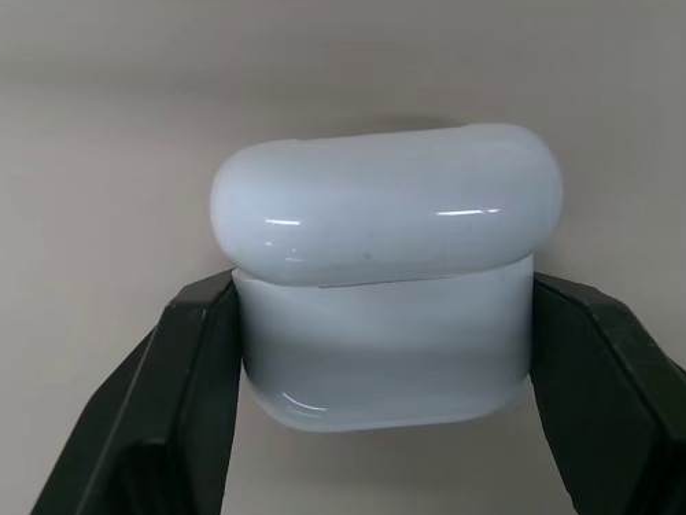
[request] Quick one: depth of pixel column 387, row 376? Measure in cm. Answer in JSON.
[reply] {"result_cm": 8.7}
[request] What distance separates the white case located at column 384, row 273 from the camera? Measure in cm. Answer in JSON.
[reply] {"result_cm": 7.9}
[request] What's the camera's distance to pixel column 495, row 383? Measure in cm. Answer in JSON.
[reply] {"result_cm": 8.8}
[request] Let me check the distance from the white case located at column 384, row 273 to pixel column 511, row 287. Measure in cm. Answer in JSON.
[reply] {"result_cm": 2.1}
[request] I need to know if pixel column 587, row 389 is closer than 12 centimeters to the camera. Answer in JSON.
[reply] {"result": true}
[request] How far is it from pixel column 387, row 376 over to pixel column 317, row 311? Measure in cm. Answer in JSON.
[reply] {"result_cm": 1.6}
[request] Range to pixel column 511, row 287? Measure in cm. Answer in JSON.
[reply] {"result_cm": 8.4}
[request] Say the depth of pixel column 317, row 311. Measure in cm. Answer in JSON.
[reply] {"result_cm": 8.4}
